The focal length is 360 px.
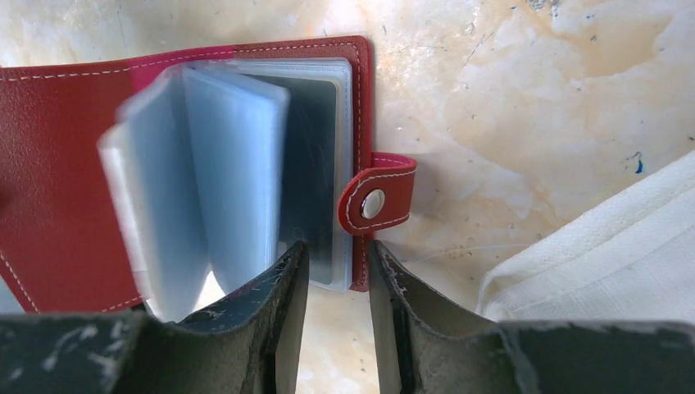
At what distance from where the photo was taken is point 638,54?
0.10 m

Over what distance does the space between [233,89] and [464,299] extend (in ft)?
0.38

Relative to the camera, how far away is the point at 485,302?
128 mm

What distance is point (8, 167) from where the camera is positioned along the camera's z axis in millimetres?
112

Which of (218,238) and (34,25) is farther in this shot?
(34,25)

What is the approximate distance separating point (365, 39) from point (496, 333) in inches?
4.42

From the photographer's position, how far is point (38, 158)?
0.379 ft

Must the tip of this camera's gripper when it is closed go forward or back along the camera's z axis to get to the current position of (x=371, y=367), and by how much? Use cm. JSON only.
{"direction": "forward", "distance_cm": 2.6}

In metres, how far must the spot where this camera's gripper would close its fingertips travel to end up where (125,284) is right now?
0.09

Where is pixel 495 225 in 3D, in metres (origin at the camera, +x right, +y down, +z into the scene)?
(0.053, 0.009, 0.127)

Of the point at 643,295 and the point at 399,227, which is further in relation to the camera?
the point at 399,227

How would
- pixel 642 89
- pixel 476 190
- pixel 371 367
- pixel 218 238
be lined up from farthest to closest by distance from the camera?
pixel 371 367 → pixel 218 238 → pixel 476 190 → pixel 642 89

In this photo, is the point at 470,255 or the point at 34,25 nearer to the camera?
the point at 470,255

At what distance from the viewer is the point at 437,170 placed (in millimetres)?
129

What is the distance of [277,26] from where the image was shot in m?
0.14

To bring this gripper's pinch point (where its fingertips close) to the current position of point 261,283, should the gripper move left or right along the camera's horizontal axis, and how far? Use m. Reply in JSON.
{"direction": "left", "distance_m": 0.019}

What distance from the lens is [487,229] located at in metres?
0.13

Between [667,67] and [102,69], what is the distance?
0.559 feet

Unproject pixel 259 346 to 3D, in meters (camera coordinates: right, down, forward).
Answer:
(-0.016, 0.027, 0.064)

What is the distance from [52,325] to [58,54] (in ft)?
0.74

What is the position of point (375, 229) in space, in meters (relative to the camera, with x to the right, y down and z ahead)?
(0.009, 0.009, 0.111)

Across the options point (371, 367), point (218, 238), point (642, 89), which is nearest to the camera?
point (642, 89)

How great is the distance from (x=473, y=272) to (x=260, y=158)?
0.09 meters

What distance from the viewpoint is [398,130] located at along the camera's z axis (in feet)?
0.43

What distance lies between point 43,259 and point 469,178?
15.7cm

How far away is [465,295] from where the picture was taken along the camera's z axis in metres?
0.14

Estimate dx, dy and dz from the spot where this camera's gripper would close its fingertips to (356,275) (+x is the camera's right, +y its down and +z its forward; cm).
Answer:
(0.8, 1.2, 0.4)
